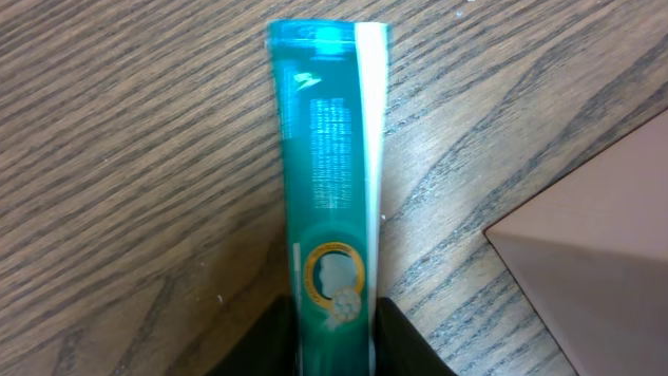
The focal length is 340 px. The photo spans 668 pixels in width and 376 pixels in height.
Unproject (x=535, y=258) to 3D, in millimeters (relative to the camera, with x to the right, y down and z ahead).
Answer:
(59, 21, 99)

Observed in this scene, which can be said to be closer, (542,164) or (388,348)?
(388,348)

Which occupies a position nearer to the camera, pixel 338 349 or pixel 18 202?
pixel 338 349

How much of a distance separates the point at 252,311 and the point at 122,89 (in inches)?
3.02

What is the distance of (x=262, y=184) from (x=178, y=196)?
26 mm

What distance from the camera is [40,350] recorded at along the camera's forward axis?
10.3 centimetres

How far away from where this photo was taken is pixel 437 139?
0.103 metres

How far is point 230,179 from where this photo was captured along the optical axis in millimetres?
103

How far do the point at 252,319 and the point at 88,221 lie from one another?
0.058m

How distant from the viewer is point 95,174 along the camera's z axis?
102 millimetres

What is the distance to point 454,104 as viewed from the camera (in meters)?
0.103

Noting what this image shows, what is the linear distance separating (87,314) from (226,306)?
43 millimetres

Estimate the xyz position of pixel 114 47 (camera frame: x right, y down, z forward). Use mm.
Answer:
(-66, -43, 103)

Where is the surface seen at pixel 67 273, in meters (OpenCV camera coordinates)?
(-0.080, 0.026, 0.102)

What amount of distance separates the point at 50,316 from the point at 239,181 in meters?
0.070

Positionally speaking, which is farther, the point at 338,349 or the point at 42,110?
the point at 42,110

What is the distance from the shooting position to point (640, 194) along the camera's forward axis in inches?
3.90

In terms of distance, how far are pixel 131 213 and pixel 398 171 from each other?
81 millimetres

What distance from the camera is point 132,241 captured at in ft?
0.339

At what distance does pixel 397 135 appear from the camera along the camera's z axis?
0.334 feet

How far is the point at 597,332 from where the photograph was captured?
0.098 meters
